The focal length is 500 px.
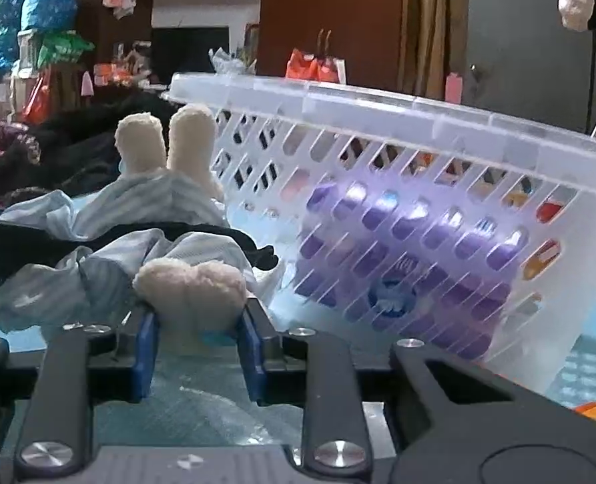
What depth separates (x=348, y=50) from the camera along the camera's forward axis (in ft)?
7.82

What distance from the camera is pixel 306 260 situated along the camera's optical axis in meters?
0.27

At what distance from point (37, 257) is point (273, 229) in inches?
5.47

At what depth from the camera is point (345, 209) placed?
0.24 m

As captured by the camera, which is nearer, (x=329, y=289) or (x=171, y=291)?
(x=171, y=291)

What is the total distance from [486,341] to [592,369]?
114 millimetres

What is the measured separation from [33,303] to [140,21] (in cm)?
346.9

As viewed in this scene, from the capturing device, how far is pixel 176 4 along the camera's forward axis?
3103mm

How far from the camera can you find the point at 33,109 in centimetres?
259.9

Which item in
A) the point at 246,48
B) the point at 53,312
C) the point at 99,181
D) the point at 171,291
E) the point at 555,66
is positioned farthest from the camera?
the point at 246,48

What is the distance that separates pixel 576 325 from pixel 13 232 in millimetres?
247

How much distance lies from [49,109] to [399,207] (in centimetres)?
301.8

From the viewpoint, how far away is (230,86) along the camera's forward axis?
24.7cm

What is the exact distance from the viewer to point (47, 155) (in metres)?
1.26

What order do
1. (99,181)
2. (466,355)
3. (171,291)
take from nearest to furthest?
(171,291) < (466,355) < (99,181)

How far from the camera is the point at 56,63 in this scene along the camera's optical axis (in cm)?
266.8

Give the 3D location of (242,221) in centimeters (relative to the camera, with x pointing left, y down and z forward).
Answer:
(3.1, -1.2, 28.1)

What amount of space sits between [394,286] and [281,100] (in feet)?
0.34

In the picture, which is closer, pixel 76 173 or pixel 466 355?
pixel 466 355

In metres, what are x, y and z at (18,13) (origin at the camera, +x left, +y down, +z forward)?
(1.813, -1.516, 2.669)

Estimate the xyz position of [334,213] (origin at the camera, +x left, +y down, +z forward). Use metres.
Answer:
(-0.018, -0.014, 0.249)

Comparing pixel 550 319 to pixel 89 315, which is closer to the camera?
pixel 89 315

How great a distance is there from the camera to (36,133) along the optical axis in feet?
4.31
